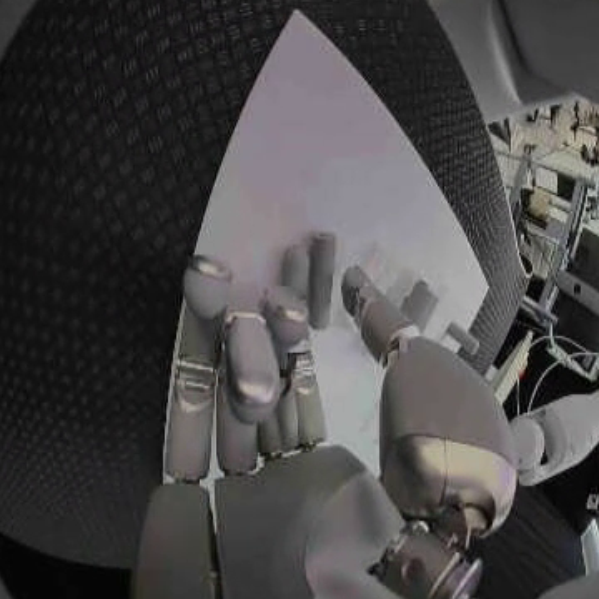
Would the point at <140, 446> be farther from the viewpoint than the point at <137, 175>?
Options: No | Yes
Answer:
Yes
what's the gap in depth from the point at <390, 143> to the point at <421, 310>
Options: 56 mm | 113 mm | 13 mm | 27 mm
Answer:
27 mm
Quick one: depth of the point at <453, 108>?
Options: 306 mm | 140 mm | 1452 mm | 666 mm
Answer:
140 mm
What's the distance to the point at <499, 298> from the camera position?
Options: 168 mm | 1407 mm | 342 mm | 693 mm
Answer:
342 mm
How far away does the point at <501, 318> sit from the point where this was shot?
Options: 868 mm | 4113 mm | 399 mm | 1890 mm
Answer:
399 mm
